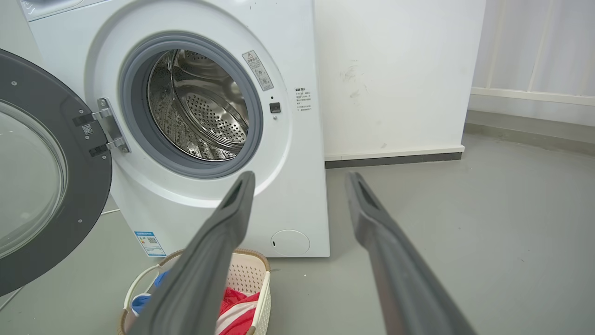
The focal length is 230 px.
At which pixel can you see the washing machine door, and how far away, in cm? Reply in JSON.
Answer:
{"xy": [42, 177], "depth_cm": 44.0}

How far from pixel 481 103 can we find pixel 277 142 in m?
1.568

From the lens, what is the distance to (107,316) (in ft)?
2.054

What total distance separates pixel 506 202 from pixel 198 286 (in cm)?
112.6

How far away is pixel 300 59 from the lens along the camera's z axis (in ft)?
1.434

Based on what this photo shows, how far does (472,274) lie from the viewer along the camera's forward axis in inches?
24.00

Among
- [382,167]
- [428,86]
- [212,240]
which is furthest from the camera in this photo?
[382,167]

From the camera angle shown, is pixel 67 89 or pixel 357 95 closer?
pixel 67 89

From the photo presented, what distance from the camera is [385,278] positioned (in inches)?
2.71

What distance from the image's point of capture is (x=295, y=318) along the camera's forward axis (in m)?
0.575

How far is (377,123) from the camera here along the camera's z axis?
3.574 ft

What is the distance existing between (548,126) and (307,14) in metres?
1.620

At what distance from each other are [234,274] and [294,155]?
37.1 centimetres

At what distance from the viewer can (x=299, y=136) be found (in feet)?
1.671

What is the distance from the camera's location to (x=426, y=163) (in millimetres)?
1146

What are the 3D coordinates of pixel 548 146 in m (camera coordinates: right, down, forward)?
(1.319, -0.093, 1.131)

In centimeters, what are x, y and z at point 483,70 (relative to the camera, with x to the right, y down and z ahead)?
(112.7, -56.8, 133.4)

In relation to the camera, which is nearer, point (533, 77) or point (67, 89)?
point (67, 89)
